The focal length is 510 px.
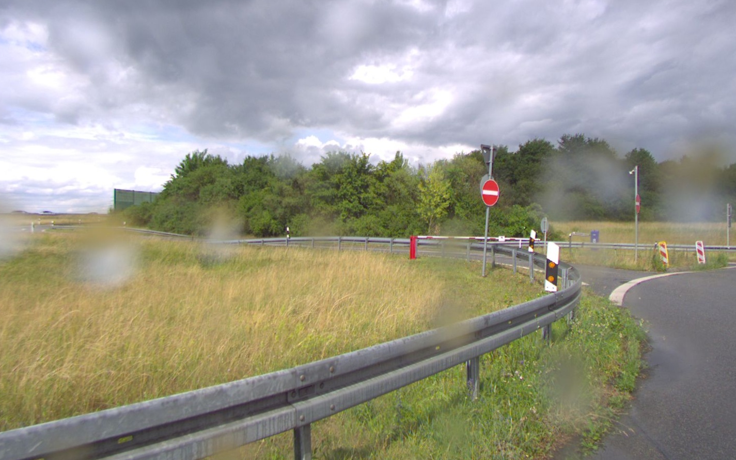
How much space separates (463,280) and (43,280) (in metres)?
14.8

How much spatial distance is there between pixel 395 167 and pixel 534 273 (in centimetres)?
3633

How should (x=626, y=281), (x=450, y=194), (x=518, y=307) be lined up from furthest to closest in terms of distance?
(x=450, y=194)
(x=626, y=281)
(x=518, y=307)

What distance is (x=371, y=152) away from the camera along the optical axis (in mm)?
49789

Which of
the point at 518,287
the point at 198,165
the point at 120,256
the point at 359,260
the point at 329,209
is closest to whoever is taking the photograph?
the point at 518,287

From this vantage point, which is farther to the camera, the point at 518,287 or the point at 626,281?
the point at 626,281

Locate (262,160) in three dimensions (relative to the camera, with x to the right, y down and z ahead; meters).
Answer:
(-13.41, -8.49, 64.33)

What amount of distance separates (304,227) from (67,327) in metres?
41.7

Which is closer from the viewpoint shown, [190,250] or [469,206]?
[190,250]

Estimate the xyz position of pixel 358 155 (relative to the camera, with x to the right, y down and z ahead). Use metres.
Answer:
(-0.90, -6.94, 49.69)

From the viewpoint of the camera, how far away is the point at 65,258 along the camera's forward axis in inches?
918

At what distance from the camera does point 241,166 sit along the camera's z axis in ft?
227

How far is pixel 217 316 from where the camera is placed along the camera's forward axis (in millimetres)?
9171

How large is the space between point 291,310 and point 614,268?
1249 cm

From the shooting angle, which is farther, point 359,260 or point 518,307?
point 359,260

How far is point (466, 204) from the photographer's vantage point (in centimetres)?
4711

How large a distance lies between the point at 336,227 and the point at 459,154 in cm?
1433

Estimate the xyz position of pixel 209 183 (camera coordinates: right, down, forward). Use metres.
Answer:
(-18.82, -5.36, 60.09)

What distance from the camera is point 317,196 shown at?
50.0 meters

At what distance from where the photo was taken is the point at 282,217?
5243 cm

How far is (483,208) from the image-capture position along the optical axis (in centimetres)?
4689

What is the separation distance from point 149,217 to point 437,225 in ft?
129

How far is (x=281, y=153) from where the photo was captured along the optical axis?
63.8 m
